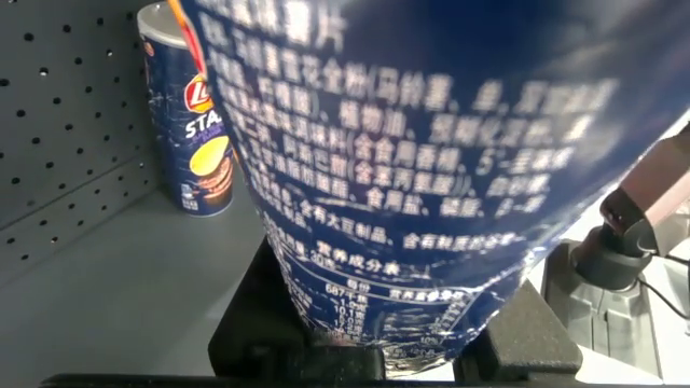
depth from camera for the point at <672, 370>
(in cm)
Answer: 36.5
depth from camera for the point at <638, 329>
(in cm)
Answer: 39.2
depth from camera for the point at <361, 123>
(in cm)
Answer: 3.3
